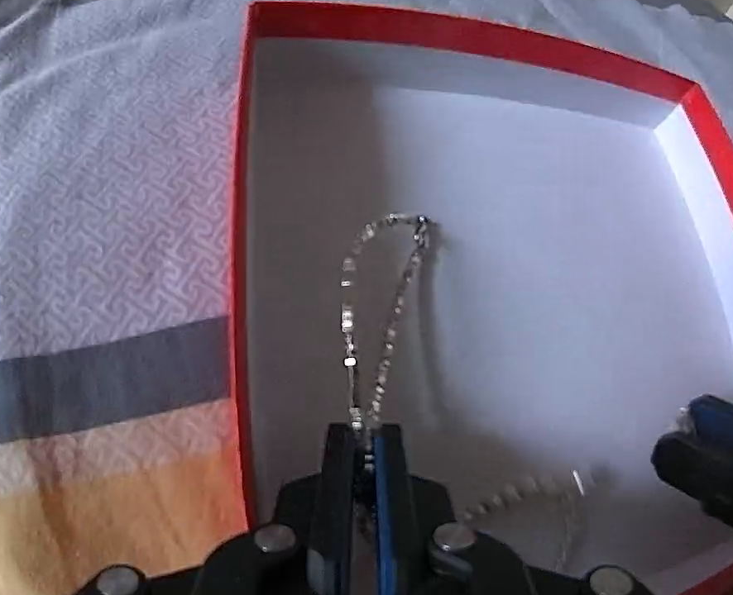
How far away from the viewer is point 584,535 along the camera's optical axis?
0.133m

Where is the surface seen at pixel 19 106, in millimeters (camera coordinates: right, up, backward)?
(-136, 76, -156)

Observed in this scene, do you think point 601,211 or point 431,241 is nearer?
point 431,241

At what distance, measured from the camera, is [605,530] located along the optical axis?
5.34 inches

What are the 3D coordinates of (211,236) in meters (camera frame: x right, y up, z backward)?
(-0.047, 0.019, -0.150)

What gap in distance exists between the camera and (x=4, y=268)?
0.128m

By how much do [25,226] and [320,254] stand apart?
9.8cm

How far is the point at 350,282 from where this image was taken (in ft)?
0.497

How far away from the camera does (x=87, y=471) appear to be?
10.9 centimetres

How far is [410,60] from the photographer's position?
177 mm

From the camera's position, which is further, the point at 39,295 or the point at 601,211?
the point at 601,211

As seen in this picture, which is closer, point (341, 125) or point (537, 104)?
point (341, 125)

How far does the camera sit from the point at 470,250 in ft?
0.551

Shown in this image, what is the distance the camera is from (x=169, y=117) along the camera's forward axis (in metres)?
0.167

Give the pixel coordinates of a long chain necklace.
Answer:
(388, 279)

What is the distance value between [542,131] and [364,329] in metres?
0.125

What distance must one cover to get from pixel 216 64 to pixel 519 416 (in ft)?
0.564

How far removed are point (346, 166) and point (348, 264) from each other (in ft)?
0.122
